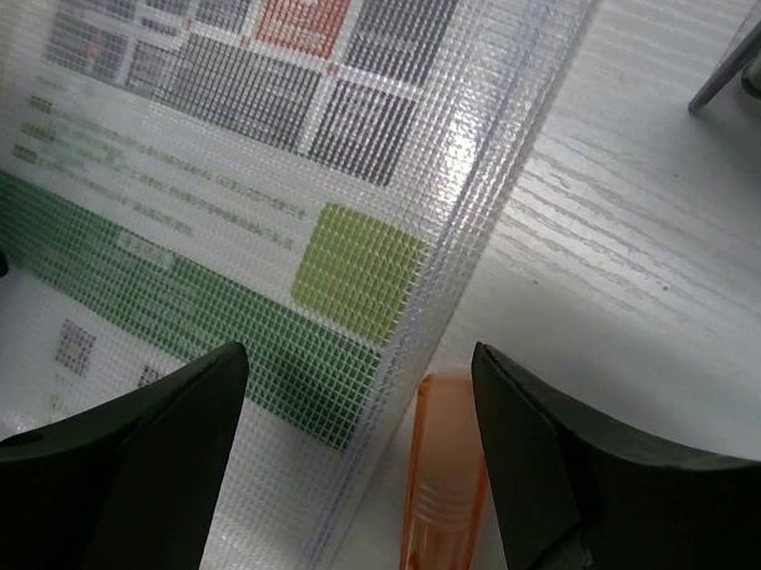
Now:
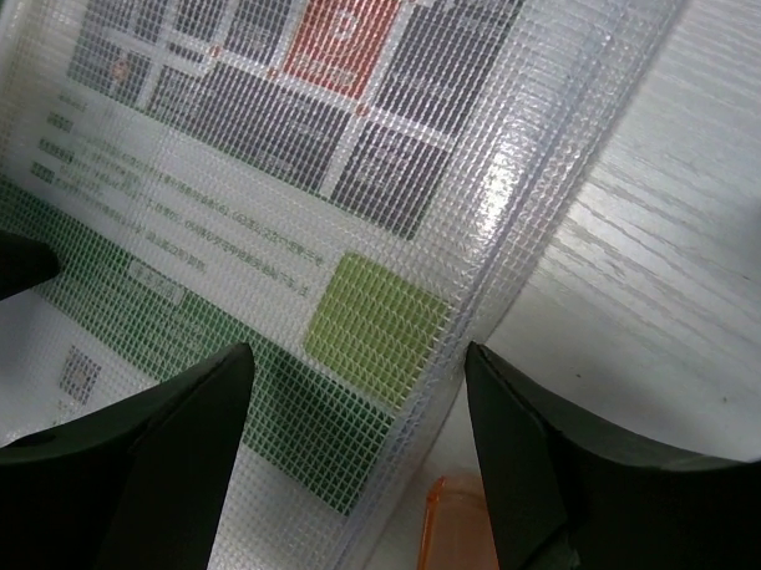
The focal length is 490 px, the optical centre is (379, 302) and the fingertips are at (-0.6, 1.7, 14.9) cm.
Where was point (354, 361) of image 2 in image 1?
[342, 303]
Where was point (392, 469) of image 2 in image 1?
[384, 401]
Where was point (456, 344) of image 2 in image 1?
[436, 276]
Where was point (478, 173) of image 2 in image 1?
[445, 119]
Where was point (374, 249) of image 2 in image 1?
[353, 198]
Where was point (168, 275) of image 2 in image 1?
[157, 242]
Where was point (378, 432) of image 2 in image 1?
[369, 366]
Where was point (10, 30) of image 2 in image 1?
out of view
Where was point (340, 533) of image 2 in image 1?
[339, 465]
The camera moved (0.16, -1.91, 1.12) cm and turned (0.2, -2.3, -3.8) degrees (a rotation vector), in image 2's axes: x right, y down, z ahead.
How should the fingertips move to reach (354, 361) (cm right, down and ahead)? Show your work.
Same point in image 1: (342, 303)
Lens distortion: small
Without the rotation = (342, 303) rotated by (-0.2, 2.3, 3.8) degrees = (362, 303)
Parallax in y = 303 - 361 = -58 px
Pixels from centre = 303 - 302 = 1 px
Depth = (focal length * move down - pixels from centre * move ahead) / parallax = (490 * (-1.91) - 1 * 1.12) / (-58) = (-935.9 - 1.12) / (-58) = -937.02 / (-58) = 16.2 cm
Right of the camera = (x - centre x) * depth / focal length = (354 - 379) * 16.2 / 490 = -0.8 cm
Down from the camera = (y - centre y) * depth / focal length = (361 - 302) * 16.2 / 490 = 2.0 cm
Offset = (right, down, depth) - fingertips = (-0.8, 2.0, 16.2) - (-0.6, 1.7, 14.9) = (-0.2, 0.3, 1.3) cm
Between the fingers? maybe
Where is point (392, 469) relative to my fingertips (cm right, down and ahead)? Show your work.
Same point in image 1: (384, 401)
Lens distortion: small
Without the rotation = (384, 401) rotated by (-0.2, 2.3, 3.8) degrees = (397, 404)
Parallax in y = 404 - 469 = -65 px
Pixels from centre = 404 - 302 = 102 px
Depth = (focal length * move down - pixels from centre * move ahead) / parallax = (490 * (-1.91) - 102 * 1.12) / (-65) = (-935.9 - 114.24) / (-65) = -1050.14 / (-65) = 16.2 cm
Right of the camera = (x - centre x) * depth / focal length = (392 - 379) * 16.2 / 490 = 0.4 cm
Down from the camera = (y - centre y) * depth / focal length = (469 - 302) * 16.2 / 490 = 5.5 cm
Offset = (right, down, depth) - fingertips = (0.4, 5.5, 16.2) - (-0.6, 1.7, 14.9) = (1.0, 3.8, 1.3) cm
Between the fingers? no
